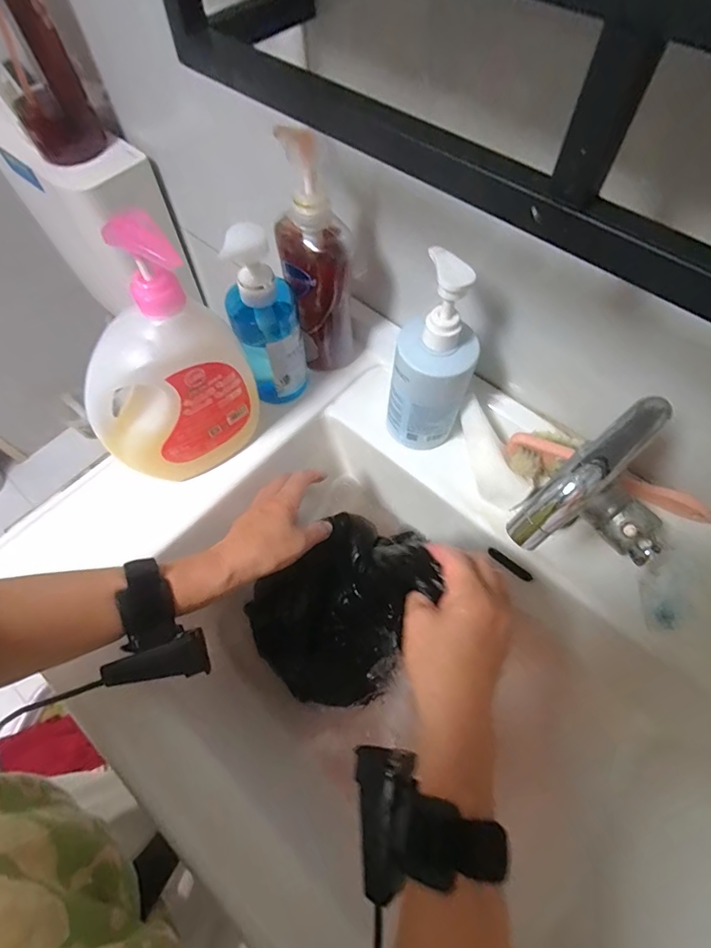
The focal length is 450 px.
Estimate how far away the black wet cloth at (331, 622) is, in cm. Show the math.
Edges: (273, 672), (425, 538)
Actual size ≈ 22.6 cm
Size in pixels = √((425 - 273)² + (672 - 538)²) = 203 px
Distance from the camera = focal length × actual size / size in pixels = 450 × 22.6 / 203 = 50.1 cm
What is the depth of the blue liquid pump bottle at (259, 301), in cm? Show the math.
Edges: (232, 225), (291, 401)
Actual size ≈ 18.5 cm
Size in pixels = √((291 - 232)² + (401 - 225)²) = 186 px
Distance from the camera = focal length × actual size / size in pixels = 450 × 18.5 / 186 = 44.8 cm
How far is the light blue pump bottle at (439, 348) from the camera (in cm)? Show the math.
Edges: (463, 260), (407, 447)
Actual size ≈ 18.0 cm
Size in pixels = √((463 - 407)² + (447 - 260)²) = 195 px
Distance from the camera = focal length × actual size / size in pixels = 450 × 18.0 / 195 = 41.5 cm
